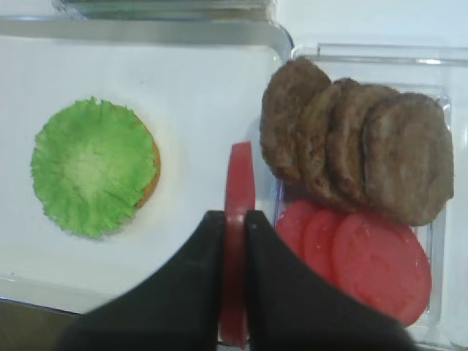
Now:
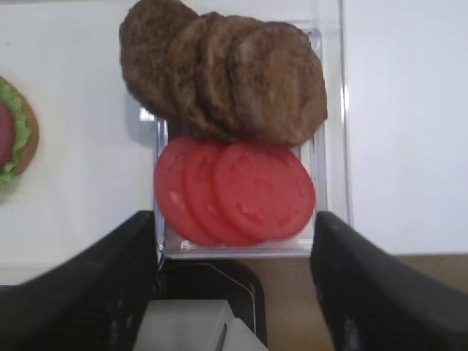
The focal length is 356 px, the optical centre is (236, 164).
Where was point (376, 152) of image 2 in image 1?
out of view
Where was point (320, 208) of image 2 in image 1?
[435, 294]
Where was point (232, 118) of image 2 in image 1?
[359, 191]
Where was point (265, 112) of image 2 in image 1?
[396, 191]
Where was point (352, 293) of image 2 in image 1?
on the gripper
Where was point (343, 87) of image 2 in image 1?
out of view
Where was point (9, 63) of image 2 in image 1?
[137, 102]
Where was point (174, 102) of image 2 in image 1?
[300, 168]
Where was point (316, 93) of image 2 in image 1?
[446, 171]
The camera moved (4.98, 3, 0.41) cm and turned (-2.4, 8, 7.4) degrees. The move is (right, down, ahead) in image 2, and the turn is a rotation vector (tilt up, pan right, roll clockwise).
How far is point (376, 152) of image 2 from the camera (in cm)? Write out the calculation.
Match in image 1: out of view, so can't triangulate
Depth ~ 28.4 cm
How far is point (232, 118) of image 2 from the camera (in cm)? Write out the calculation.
Match in image 1: (359, 191)
Lens distortion: small
With the camera's turn undone = (359, 191) rotated by (2.4, -8, -7.4) degrees = (307, 163)
Parallax in x = 307 - 232 = 75 px
Pixels from centre = 307 - 236 = 71 px
Depth = (focal length * move right - pixels from centre * move ahead) / parallax = (356 * 4.98 - 71 * 0.41) / 75 = (1772.88 - 29.11) / 75 = 1743.77 / 75 = 23.3 cm
